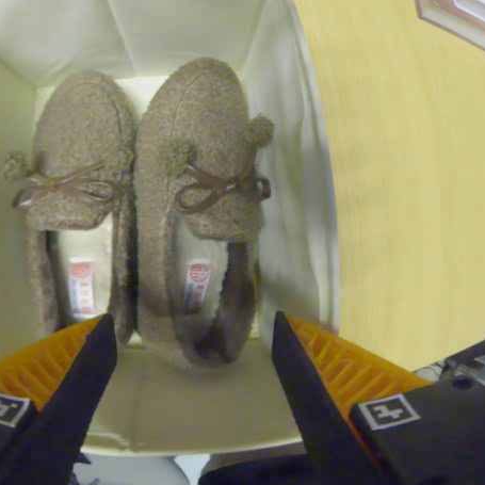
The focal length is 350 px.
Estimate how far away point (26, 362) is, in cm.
9.4
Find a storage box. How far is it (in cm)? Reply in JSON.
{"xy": [123, 19], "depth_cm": 19.1}
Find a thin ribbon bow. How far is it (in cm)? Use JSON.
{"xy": [80, 187], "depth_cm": 19.7}
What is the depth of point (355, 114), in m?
0.317
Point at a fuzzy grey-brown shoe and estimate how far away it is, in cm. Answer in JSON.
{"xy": [198, 136], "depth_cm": 18.9}
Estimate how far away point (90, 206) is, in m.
0.194
